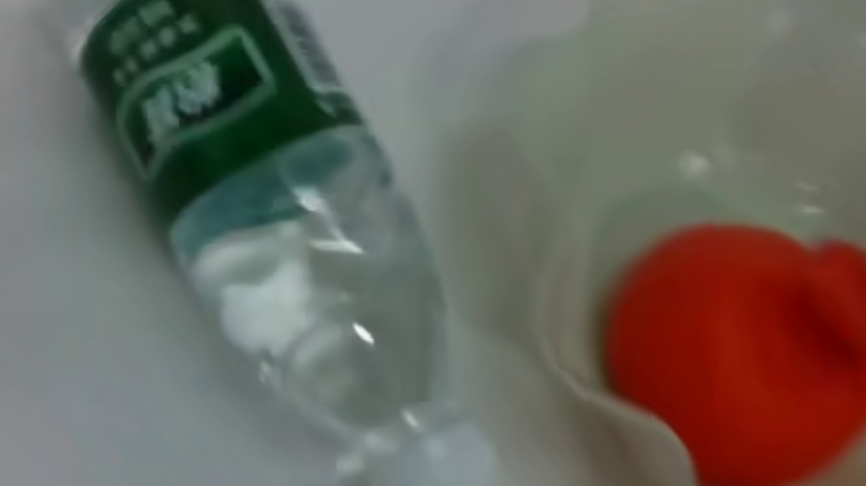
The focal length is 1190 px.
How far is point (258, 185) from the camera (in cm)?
28.3
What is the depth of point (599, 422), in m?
0.367
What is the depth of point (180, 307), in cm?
32.4
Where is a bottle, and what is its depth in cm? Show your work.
Location: (254, 158)
Opposite edges: (176, 256), (377, 143)
Apparent span = √((377 − 176)² + (256 − 143)²) = 231 px
Physical span ≈ 5.8 cm
Depth = focal length × physical span / apparent span = 1190 × 5.8 / 231 = 29.9 cm
